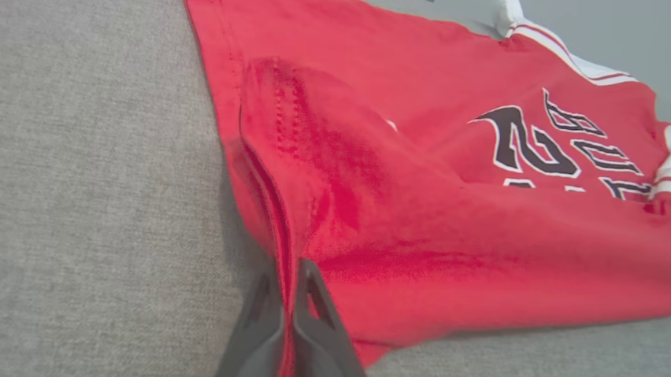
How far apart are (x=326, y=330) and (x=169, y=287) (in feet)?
0.199

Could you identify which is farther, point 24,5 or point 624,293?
point 624,293

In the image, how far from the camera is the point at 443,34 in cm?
27.8

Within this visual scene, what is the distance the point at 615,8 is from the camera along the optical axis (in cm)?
75.6

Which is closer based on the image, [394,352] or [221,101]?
[394,352]

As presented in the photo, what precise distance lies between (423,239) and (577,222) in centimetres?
8.5

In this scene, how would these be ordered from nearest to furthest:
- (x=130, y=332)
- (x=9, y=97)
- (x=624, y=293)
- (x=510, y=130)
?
(x=130, y=332)
(x=9, y=97)
(x=624, y=293)
(x=510, y=130)

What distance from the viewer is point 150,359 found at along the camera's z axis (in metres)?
0.100

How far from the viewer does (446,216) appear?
0.138m

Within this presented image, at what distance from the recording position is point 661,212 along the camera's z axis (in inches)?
9.44

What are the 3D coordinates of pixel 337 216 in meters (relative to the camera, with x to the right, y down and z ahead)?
(0.000, 0.009, 0.126)

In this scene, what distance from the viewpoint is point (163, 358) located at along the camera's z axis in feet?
0.334

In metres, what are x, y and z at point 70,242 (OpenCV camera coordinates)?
(-0.078, 0.016, 0.108)

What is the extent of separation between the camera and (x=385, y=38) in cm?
24.5

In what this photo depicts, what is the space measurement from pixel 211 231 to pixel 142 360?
0.147 feet

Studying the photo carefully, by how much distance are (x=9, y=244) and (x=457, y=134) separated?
0.184m

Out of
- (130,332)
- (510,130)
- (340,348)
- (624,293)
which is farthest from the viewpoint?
(510,130)

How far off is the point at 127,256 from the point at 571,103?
0.308m

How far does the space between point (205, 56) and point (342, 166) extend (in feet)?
0.309

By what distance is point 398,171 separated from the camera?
131 millimetres

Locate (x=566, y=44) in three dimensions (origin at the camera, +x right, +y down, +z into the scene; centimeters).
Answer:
(43.7, -27.3, 80.3)

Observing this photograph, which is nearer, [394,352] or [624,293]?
[394,352]

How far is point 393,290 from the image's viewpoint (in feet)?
0.428
